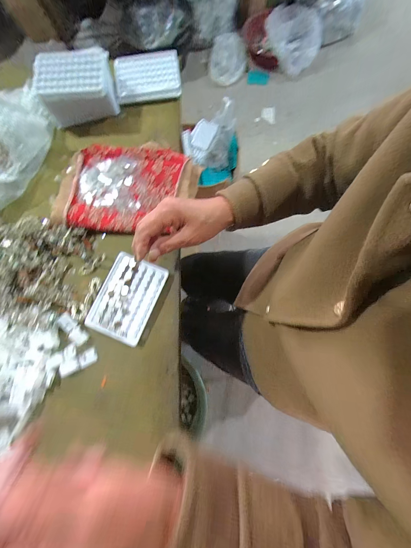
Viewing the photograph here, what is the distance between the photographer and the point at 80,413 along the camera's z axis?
12.43 inches

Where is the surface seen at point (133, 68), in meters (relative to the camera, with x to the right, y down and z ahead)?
(-0.150, -0.426, 0.439)

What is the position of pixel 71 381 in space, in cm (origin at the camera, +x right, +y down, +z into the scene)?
(-20.8, 16.7, 32.9)

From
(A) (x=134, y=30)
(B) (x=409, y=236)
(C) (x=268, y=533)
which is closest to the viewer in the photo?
(B) (x=409, y=236)

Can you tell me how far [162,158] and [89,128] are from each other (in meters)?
0.18

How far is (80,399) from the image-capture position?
32.2cm

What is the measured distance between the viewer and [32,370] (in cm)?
32.6

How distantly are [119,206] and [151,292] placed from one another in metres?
0.17

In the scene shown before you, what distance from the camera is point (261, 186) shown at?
0.930ft

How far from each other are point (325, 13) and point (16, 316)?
1843 mm

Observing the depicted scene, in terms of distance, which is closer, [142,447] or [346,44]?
[142,447]

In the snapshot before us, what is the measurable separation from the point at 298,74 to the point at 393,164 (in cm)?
152.3

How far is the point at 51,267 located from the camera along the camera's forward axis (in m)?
0.36

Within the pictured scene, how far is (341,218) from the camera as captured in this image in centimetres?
21.3

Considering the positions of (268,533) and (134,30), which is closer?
(268,533)

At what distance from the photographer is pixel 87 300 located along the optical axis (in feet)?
1.17

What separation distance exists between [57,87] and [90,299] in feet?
1.22

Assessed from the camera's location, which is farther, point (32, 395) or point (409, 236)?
point (32, 395)

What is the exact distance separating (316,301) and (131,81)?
548 millimetres

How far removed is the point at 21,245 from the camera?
35.5 centimetres

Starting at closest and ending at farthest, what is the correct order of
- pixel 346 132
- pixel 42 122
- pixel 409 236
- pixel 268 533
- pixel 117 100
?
pixel 409 236
pixel 268 533
pixel 346 132
pixel 42 122
pixel 117 100

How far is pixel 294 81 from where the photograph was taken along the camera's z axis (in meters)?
1.23

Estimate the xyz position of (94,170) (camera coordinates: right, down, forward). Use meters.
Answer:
(-0.205, -0.192, 0.391)
